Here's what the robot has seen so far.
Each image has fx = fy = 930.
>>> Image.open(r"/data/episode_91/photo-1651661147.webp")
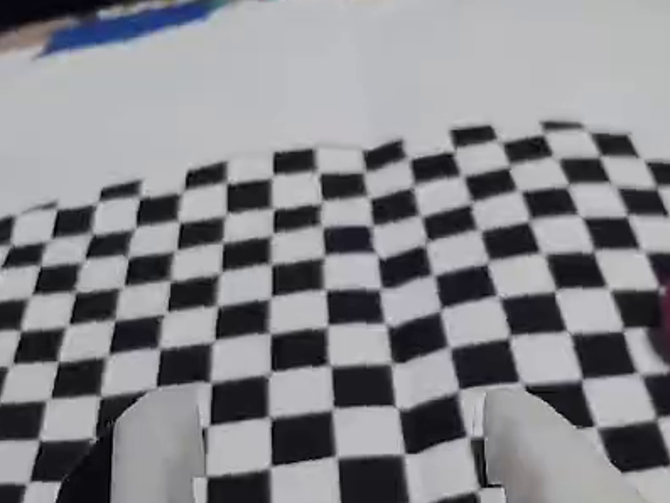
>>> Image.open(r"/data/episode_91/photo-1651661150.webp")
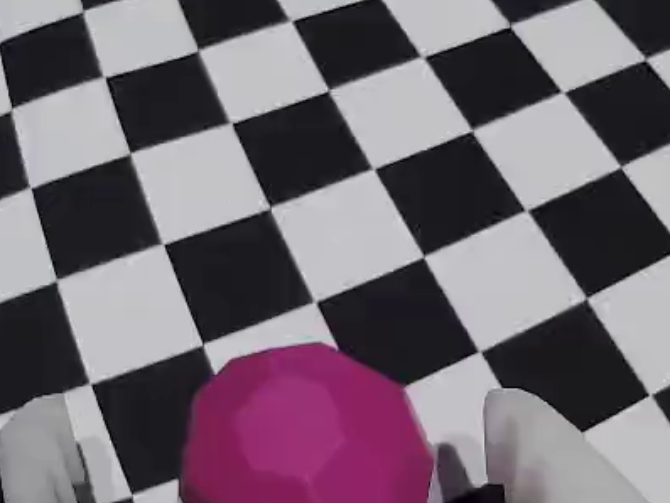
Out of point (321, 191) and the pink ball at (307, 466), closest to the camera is the pink ball at (307, 466).
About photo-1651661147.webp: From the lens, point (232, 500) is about 0.266 metres away.
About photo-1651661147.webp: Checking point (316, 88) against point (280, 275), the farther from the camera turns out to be point (316, 88).
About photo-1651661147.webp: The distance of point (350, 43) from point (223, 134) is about 0.109 metres.
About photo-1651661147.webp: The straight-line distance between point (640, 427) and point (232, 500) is 0.126 metres.
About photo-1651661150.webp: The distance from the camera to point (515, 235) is 0.157 metres.
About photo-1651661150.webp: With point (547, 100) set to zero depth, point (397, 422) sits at -0.056 metres.
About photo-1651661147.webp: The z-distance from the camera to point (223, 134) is 0.442 metres.
